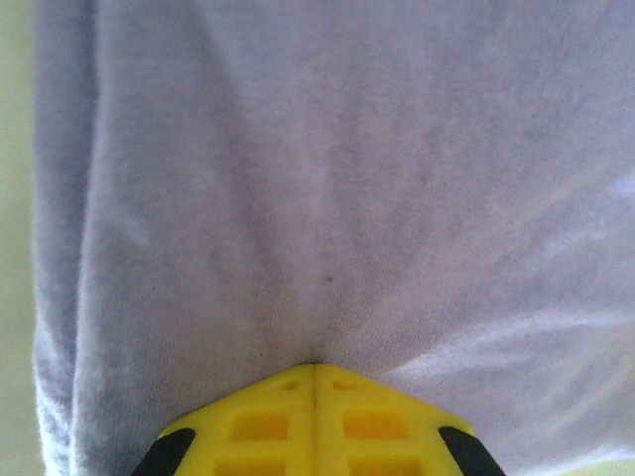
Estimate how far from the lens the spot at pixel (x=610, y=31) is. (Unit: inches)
3.4 in or so.
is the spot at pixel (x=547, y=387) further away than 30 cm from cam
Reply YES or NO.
NO.
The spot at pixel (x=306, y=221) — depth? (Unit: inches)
About 3.0 in.
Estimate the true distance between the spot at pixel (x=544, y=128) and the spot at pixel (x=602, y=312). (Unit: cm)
Straight line: 6.3 cm.
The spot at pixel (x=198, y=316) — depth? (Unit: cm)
7.6 cm, roughly.
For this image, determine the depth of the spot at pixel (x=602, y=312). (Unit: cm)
11.4 cm from the camera.
